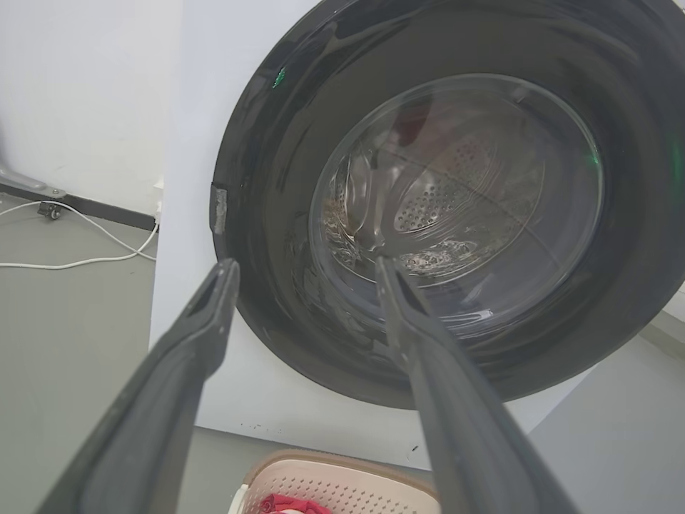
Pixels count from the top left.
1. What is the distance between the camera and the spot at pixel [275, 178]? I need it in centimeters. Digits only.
34.6
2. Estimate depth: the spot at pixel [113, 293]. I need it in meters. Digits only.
0.824
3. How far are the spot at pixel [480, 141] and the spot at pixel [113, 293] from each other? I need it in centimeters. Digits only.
87.0
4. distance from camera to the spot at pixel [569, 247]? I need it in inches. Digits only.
16.3
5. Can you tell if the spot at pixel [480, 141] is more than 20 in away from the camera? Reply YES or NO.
NO
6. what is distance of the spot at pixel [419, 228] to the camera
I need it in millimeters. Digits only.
460
